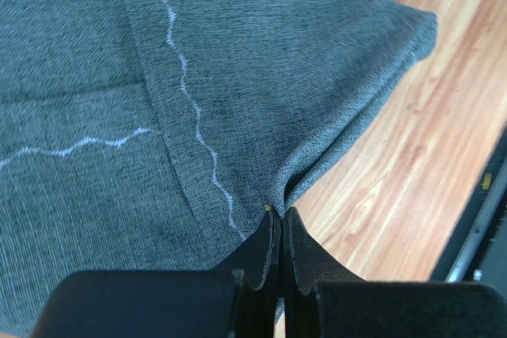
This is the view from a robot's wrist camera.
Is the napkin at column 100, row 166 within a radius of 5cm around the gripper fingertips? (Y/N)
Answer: N
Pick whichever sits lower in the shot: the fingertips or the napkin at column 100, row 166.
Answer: the fingertips
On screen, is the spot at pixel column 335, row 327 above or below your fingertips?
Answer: below
